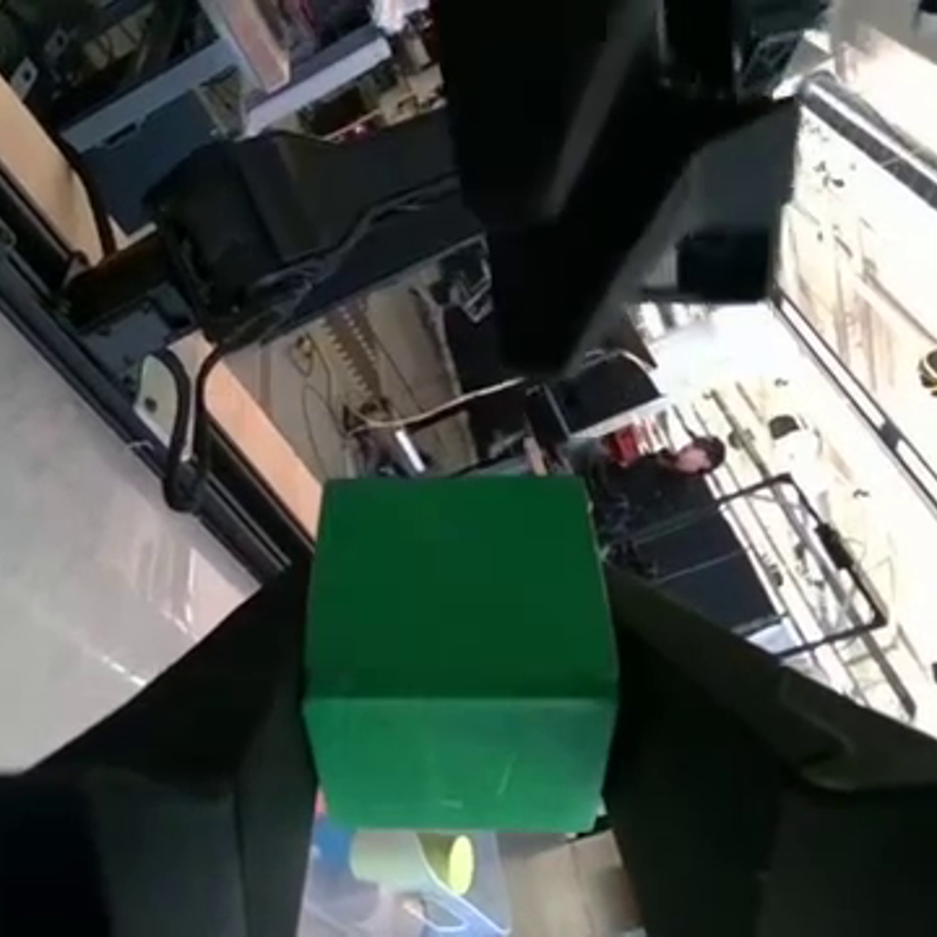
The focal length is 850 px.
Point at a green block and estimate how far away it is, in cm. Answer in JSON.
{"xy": [456, 641], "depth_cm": 8.6}
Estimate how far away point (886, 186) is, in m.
3.915
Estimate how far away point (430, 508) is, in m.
0.097
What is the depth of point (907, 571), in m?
4.168
